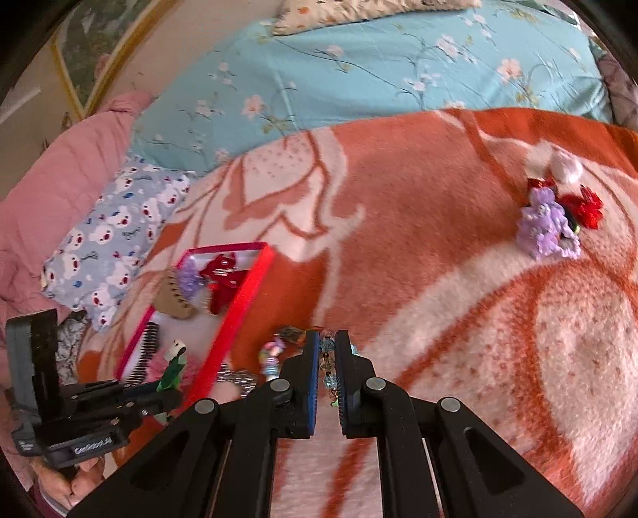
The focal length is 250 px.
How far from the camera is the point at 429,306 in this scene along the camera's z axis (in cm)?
20.2

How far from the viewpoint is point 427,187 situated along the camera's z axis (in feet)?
0.989

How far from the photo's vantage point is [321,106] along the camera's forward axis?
438 millimetres

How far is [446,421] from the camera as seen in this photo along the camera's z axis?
56 millimetres

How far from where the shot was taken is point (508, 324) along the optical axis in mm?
154

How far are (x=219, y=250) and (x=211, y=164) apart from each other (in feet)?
1.242

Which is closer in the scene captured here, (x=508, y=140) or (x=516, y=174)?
(x=516, y=174)

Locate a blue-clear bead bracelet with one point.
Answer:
(327,359)

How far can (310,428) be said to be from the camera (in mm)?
66

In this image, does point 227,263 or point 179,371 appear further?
point 227,263

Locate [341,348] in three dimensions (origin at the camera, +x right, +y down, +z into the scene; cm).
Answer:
(0.8, 3.1, 9.9)

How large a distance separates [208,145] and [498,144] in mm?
678

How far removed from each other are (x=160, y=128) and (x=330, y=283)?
0.730 m

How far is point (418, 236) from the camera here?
0.265 metres

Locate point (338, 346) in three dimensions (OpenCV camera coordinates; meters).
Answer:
(0.006, 0.031, 0.102)

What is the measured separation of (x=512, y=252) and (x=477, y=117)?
31.0cm

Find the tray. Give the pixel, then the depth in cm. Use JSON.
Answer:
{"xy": [239, 303], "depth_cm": 28.9}

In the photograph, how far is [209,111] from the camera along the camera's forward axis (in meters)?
0.476

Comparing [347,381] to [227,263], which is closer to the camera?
[347,381]
